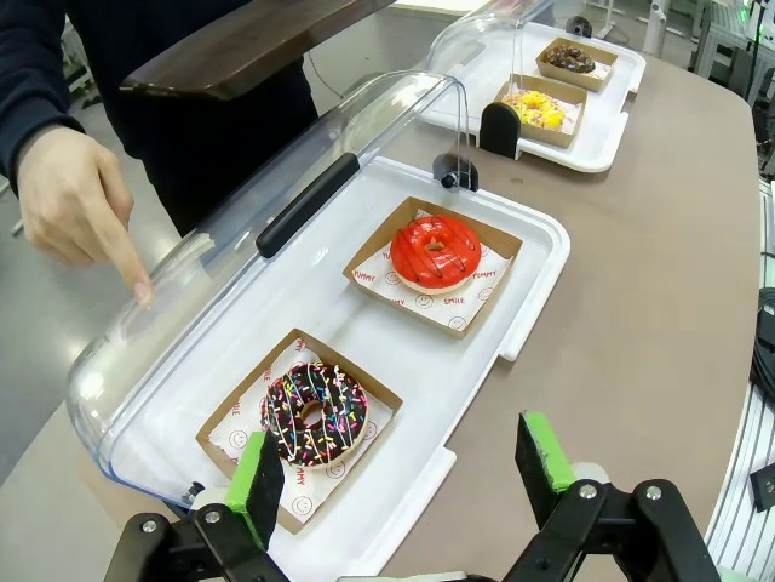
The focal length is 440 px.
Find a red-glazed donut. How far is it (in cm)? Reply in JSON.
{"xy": [434, 251], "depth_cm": 43.8}
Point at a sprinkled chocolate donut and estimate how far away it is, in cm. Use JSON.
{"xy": [310, 384], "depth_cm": 37.0}
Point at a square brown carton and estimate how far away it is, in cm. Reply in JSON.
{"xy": [329, 357], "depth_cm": 40.0}
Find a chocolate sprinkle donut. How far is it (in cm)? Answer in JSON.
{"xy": [566, 57], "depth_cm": 66.3}
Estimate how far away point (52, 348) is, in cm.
162.9
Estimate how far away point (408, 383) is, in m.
0.399
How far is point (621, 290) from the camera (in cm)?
43.4
